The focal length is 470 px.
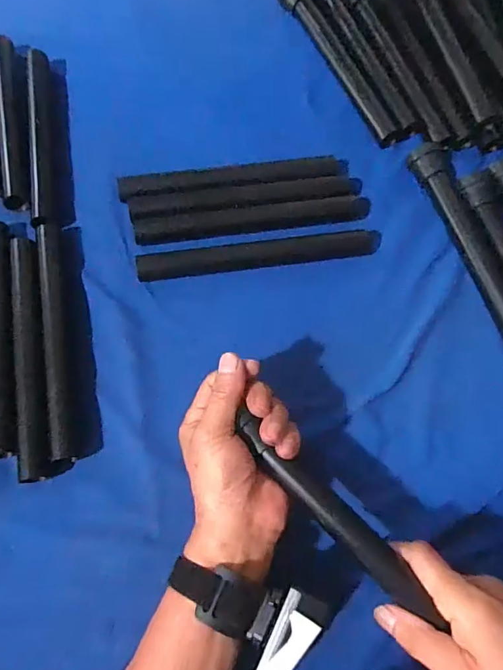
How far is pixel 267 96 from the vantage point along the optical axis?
56.1 cm

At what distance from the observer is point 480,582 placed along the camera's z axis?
11.66 inches

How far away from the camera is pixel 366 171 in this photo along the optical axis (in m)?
0.52

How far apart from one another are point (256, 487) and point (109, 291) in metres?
0.24

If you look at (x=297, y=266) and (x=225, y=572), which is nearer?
(x=225, y=572)

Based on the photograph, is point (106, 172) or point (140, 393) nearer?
point (140, 393)

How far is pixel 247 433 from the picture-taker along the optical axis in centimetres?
33.0

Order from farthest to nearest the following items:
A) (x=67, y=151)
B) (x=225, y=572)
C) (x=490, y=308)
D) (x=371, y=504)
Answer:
(x=67, y=151), (x=490, y=308), (x=371, y=504), (x=225, y=572)

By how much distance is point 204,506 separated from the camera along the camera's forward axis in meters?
0.32

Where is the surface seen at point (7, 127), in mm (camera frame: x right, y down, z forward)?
(-260, -220, 495)

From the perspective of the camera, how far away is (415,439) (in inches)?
16.07

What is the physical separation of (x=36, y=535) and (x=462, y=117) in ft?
1.90

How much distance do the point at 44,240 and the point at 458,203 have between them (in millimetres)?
410

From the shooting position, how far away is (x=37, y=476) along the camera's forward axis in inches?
14.19

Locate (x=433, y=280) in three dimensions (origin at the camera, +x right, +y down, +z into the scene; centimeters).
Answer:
(17.4, -5.2, 46.1)

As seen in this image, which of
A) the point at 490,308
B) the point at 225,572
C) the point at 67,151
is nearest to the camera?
the point at 225,572

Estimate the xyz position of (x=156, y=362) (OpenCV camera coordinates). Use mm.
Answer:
(-87, 26, 423)

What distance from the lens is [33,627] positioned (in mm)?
337

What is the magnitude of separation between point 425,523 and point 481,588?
8.5cm

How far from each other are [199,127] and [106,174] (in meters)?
0.13

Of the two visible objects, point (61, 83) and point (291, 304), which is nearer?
point (291, 304)

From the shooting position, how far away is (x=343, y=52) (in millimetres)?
560

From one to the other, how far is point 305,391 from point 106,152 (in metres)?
0.34
